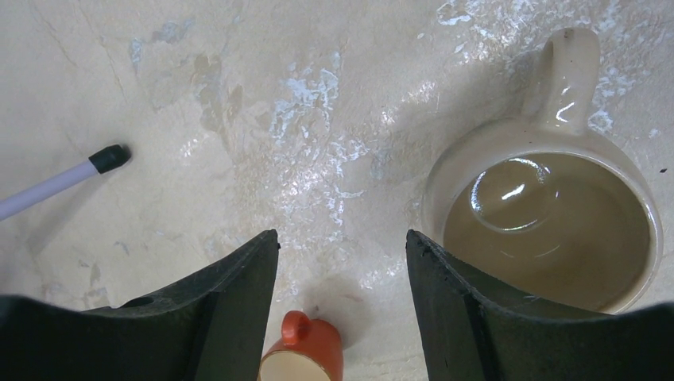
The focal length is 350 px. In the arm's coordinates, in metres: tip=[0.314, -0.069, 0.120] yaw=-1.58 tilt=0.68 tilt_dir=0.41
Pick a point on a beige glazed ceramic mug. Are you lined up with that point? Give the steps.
Beige glazed ceramic mug: at (539, 212)
Going straight down, the gripper lands at: (387, 202)
Error right in the picture ≈ 0.097 m
Error up in the picture ≈ 0.002 m
Picture right, in the arm's axes = (cos(yaw), sin(yaw)) = (cos(-1.58), sin(-1.58)) = (-0.009, -1.000)
Picture up, in the arm's axes = (-sin(yaw), cos(yaw)) = (1.000, -0.009)
Move = error right × picture right + error up × picture up = 0.097 × (-0.009, -1.000) + 0.002 × (1.000, -0.009) = (0.001, -0.097) m
Goal = tip + move = (0.314, -0.069) + (0.001, -0.097) = (0.315, -0.166) m
Distance to move = √(0.001² + (-0.097)²) = 0.097 m
Lined up (within 0.02 m)? 0.097 ≥ 0.02, so no
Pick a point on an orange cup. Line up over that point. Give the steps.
Orange cup: at (305, 357)
Going straight down, the gripper lands at: (387, 202)
Error right in the picture ≈ -0.048 m
Error up in the picture ≈ -0.107 m
Picture right, in the arm's axes = (cos(yaw), sin(yaw)) = (cos(-1.58), sin(-1.58)) = (-0.009, -1.000)
Picture up, in the arm's axes = (-sin(yaw), cos(yaw)) = (1.000, -0.009)
Move = error right × picture right + error up × picture up = -0.048 × (-0.009, -1.000) + (-0.107) × (1.000, -0.009) = (-0.107, 0.049) m
Goal = tip + move = (0.314, -0.069) + (-0.107, 0.049) = (0.207, -0.020) m
Distance to move = √((-0.107)² + 0.049²) = 0.118 m
Lined up before the move (within 0.02 m)? 0.118 ≥ 0.02, so no
